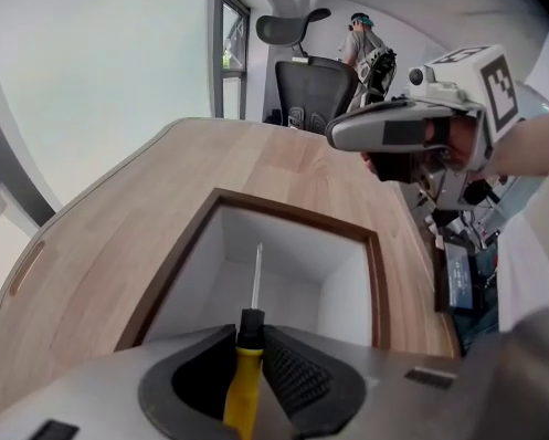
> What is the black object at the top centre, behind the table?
It is a black office chair with a headrest.
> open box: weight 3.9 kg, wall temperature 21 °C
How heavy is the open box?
The open box weighs 3.9 kg.
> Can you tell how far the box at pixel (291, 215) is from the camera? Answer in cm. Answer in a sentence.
The box at pixel (291, 215) appears at a camera distance of 12 centimetres.
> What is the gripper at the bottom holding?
A yellow-handled screwdriver.
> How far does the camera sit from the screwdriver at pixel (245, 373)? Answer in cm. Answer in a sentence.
The screwdriver at pixel (245, 373) lies at roughly 8 centimetres from the camera.
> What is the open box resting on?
The open box is resting on the wooden table.
